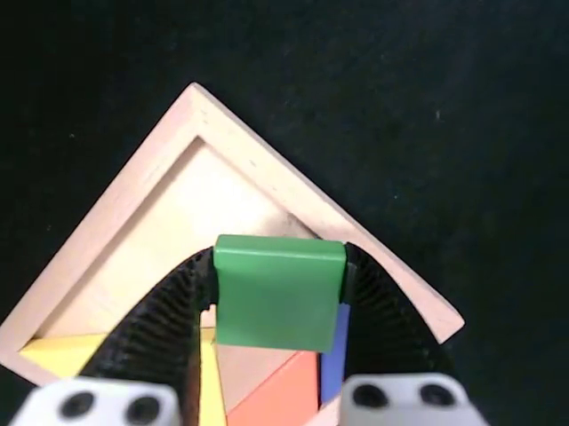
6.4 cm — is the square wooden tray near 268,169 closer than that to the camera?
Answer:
no
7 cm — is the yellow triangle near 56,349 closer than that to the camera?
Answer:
no
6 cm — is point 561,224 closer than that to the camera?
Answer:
no
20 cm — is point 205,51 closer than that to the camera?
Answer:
yes
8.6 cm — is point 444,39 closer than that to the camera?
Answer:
no
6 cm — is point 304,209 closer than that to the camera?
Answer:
no
